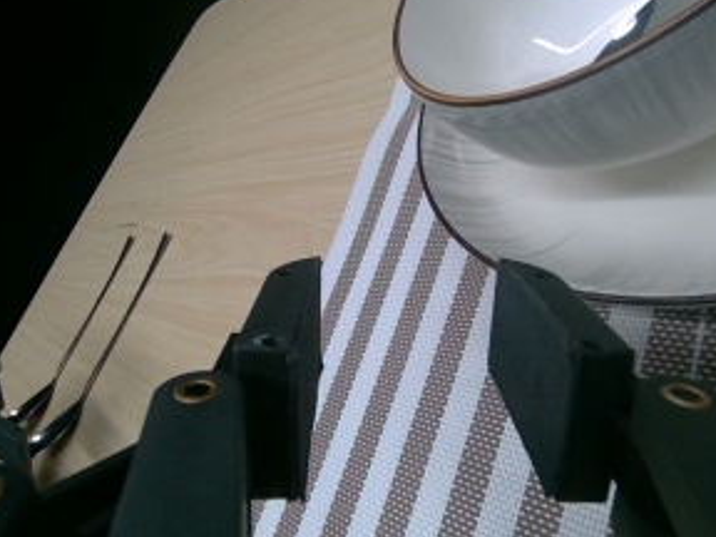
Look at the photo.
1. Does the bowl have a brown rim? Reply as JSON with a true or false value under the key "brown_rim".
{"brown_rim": true}
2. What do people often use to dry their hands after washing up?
A towel
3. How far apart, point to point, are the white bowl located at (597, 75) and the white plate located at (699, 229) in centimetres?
Best guess: 6.5 centimetres.
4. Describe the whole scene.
A dark gripper with two fingers reaches over a table laid with some dishes. On the right, a pale bowl sits above a matching plate on a striped placemat. Two slim metal utensils lie side by side on the left, and the area beyond the table is black.
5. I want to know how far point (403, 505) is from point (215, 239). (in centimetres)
Around 23.4 centimetres, point to point.
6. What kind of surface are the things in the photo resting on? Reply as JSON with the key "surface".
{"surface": "light wooden table"}
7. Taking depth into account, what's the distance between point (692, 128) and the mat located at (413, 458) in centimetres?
Straight line: 12.4 centimetres.
